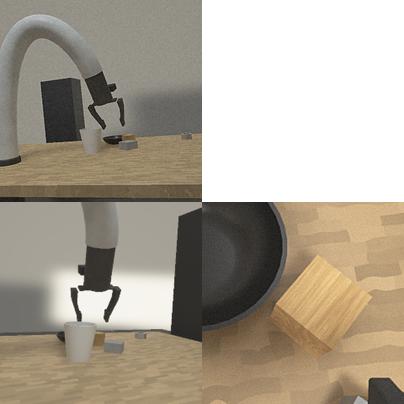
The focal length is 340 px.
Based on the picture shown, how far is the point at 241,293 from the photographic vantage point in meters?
0.207

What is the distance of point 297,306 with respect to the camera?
0.597ft

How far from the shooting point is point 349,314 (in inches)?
7.34

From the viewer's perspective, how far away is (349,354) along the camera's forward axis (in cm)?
22.0

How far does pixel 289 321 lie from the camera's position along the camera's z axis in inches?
7.48

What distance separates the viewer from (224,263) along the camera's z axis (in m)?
0.216

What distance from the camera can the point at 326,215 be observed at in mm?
245

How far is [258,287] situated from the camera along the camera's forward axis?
204mm

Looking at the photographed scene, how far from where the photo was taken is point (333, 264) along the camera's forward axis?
235 millimetres
